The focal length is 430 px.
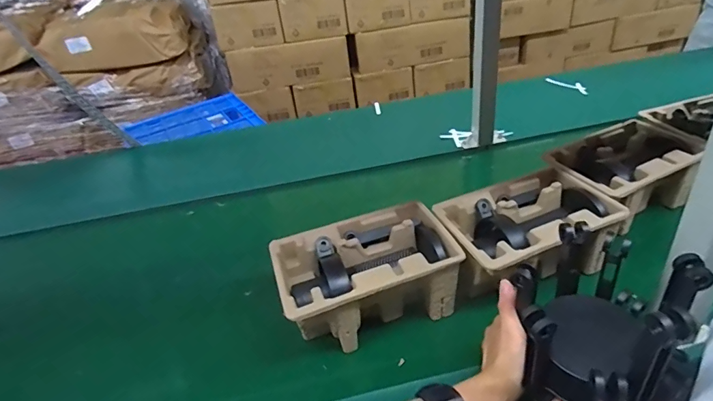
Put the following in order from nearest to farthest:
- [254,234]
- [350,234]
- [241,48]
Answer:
[350,234] → [254,234] → [241,48]

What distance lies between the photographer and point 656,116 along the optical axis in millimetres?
783

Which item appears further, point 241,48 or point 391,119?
point 241,48

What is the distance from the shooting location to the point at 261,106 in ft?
6.085

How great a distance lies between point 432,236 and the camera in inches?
23.11

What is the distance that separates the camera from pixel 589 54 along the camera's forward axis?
2.288m

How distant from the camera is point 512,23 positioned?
2075 millimetres

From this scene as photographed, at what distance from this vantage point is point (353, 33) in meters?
1.787

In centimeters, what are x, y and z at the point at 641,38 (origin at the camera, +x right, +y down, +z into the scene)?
(158.0, -89.7, 230.5)

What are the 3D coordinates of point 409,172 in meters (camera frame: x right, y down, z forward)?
(0.114, -0.061, 0.917)

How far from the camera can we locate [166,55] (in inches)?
71.23

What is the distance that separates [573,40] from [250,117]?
1737 mm

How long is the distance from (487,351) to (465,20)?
162.6 cm

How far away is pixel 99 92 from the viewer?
1836 mm

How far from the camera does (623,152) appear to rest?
2.355 feet

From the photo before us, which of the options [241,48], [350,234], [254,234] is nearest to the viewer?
[350,234]

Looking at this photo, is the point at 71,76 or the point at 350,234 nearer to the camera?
the point at 350,234

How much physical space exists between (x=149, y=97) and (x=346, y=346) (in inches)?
65.92

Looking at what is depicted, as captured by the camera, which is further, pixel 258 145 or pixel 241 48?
pixel 241 48

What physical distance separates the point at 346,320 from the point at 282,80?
1.462 meters

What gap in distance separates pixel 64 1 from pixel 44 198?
5.904ft

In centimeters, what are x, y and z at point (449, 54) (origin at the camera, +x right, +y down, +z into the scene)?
(41.0, -64.1, 185.9)

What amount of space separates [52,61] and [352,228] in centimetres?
182.4
